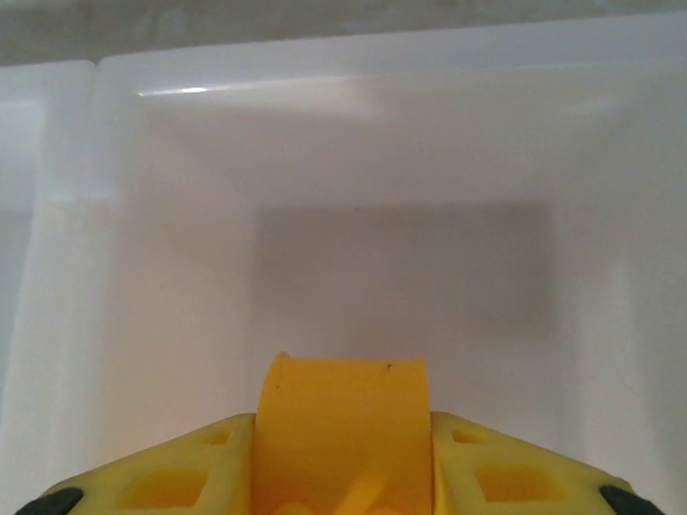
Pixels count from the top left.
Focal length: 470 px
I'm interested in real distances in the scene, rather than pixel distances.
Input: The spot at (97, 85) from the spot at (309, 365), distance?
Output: The distance is about 7.2 centimeters.
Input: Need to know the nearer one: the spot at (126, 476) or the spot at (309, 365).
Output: The spot at (126, 476), by the look of it.
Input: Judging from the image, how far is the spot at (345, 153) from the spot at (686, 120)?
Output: Around 6.7 centimeters.
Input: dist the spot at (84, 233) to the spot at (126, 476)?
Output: Around 4.8 centimeters, point to point.
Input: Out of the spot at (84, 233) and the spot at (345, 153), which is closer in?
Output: The spot at (84, 233).
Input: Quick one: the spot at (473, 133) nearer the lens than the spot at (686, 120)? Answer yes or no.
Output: no
